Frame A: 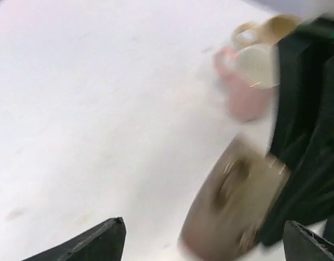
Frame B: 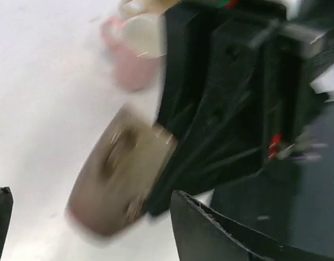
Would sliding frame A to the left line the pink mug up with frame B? yes
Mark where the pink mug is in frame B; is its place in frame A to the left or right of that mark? right
